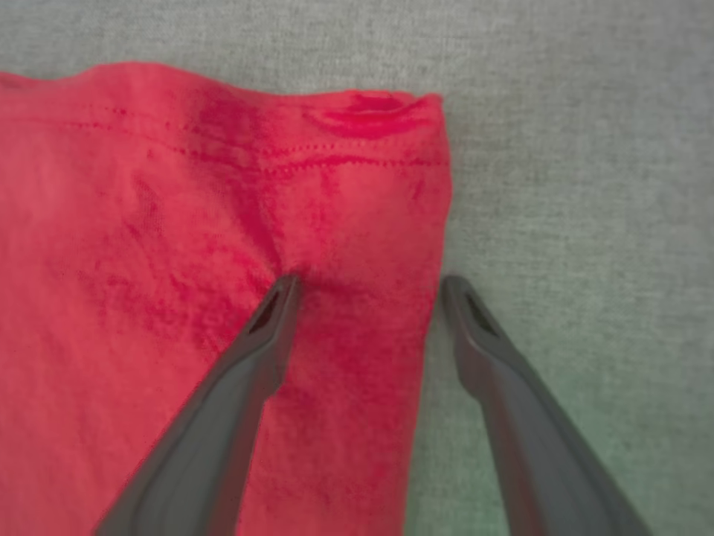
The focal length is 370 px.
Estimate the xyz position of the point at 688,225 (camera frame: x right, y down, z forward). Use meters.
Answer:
(0.096, -0.012, 0.099)

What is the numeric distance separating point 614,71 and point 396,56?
6.4 cm

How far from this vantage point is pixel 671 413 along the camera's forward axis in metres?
0.104

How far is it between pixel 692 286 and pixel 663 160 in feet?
0.124

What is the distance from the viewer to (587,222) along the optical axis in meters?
0.105

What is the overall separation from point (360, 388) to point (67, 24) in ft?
0.558

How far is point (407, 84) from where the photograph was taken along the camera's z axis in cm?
11.1

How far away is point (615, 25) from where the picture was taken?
0.323 ft

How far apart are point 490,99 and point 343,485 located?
0.125 metres

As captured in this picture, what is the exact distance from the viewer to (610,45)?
0.326ft

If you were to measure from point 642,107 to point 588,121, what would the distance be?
0.050ft

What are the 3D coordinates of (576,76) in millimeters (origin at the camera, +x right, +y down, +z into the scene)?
(64, -56, 102)

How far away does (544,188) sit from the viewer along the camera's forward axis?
0.348 ft

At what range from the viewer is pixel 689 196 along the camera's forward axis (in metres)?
0.098

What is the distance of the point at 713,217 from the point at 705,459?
72 mm

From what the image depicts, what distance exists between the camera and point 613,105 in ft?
0.330

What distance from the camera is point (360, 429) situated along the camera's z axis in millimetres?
113

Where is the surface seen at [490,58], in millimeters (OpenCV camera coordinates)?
(40, -63, 106)
